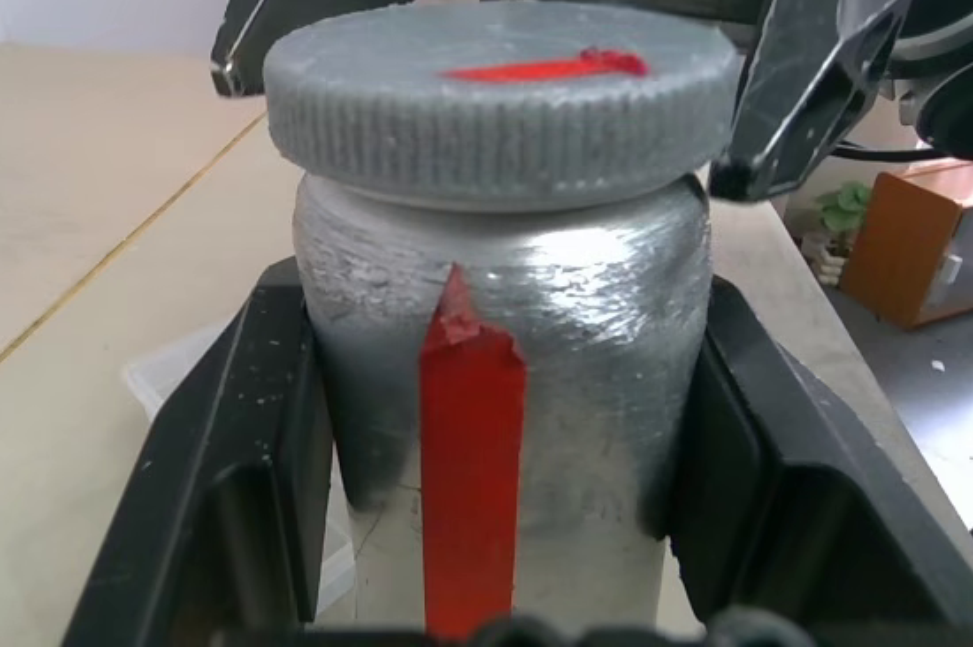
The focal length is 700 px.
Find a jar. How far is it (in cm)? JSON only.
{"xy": [487, 174], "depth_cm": 5.5}
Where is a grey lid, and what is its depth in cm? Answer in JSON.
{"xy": [368, 112], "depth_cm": 5.7}
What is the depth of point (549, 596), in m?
0.075
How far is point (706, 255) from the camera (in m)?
0.066
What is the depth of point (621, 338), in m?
0.061
